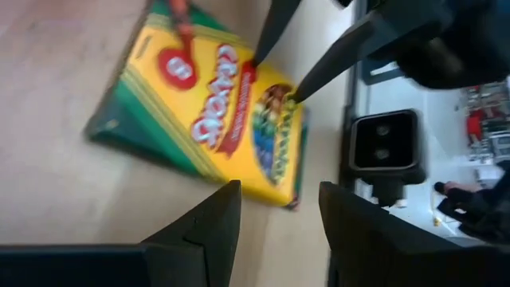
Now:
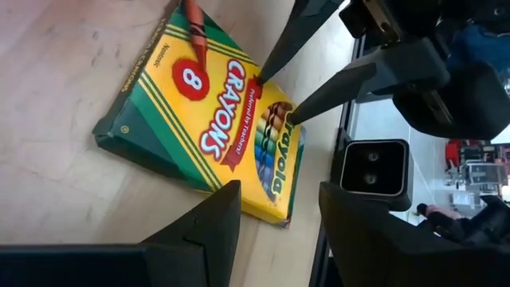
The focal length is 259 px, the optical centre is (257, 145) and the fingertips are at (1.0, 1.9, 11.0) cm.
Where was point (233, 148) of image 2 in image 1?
[228, 135]
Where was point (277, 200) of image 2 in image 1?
[281, 184]
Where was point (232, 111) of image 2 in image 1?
[225, 97]
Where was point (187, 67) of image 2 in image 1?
[173, 56]
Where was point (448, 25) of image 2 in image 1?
out of view
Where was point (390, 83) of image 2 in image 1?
[389, 39]
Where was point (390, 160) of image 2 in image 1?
[401, 132]
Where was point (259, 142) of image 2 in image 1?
[257, 127]
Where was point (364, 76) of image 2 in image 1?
[361, 39]
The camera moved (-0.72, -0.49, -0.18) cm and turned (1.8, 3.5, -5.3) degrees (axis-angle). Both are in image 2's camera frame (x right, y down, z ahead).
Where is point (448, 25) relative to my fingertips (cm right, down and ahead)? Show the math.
Match in image 1: out of view, so can't triangulate
Depth ≈ 15.0 cm
Right of the camera = (x − centre x) × depth / focal length = (448 − 257) × 15.0 / 259 = 11.1 cm
Down from the camera = (y − centre y) × depth / focal length = (25 − 145) × 15.0 / 259 = -6.9 cm
Offset = (right, down, depth) − fingertips = (11.1, -6.9, 15.0) − (1.0, 1.9, 11.0) = (10.1, -8.8, 4.0) cm
Between the fingers? no
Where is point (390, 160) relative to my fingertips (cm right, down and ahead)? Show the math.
Match in image 1: (401, 132)
Lens distortion: small
Corrected for the turn = (401, 132) rotated by (-1.8, -3.5, 5.3) degrees = (381, 153)
Disparity in x = 381 − 390 = -9 px, too small to triangulate
Depth ≈ 17.8 cm
Right of the camera ≈ 9.3 cm
Down from the camera ≈ 1.1 cm
Offset = (right, down, depth) − fingertips = (9.3, 1.1, 17.8) − (1.0, 1.9, 11.0) = (8.3, -0.8, 6.8) cm
Between the fingers? no
